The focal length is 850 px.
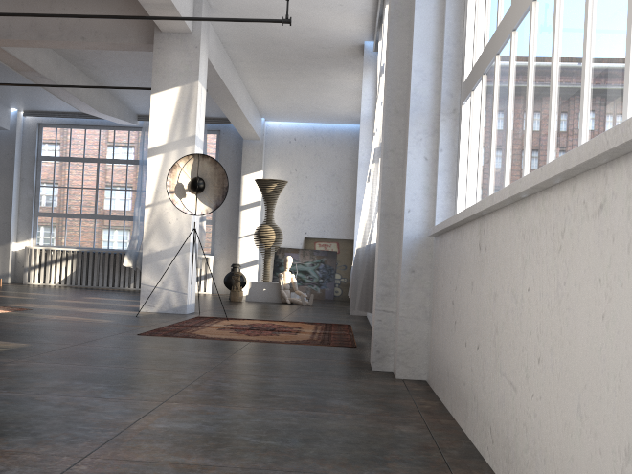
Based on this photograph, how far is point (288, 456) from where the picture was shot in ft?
8.76

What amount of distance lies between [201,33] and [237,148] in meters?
8.91

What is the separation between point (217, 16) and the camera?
11.5 metres

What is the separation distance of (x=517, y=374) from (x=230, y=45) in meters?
11.2

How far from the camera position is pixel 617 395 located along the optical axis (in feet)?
4.92

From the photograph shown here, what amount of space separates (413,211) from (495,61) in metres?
1.39

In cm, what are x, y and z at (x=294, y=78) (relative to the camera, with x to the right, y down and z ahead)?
(-38, -277, 1489)

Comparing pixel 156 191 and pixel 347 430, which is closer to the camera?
pixel 347 430

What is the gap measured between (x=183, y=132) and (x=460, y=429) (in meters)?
7.74

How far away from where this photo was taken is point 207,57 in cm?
1101

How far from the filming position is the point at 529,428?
2.17 metres

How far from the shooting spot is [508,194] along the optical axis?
2.42 meters

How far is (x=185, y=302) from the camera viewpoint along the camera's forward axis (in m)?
10.4

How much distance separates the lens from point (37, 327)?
721 centimetres

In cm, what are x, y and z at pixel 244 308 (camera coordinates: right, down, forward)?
(-107, 107, 1260)

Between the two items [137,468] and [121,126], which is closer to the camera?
[137,468]

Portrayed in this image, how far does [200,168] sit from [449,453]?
754 centimetres

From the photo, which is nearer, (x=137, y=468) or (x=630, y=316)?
(x=630, y=316)

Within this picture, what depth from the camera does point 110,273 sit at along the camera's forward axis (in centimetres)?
1905

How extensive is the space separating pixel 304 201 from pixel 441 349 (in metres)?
15.2

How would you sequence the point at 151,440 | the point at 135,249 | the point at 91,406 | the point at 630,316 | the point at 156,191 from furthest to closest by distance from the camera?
the point at 135,249, the point at 156,191, the point at 91,406, the point at 151,440, the point at 630,316

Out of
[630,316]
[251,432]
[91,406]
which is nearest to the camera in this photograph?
[630,316]

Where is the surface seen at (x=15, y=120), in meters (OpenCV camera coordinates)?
(-6.88, -2.67, 19.28)
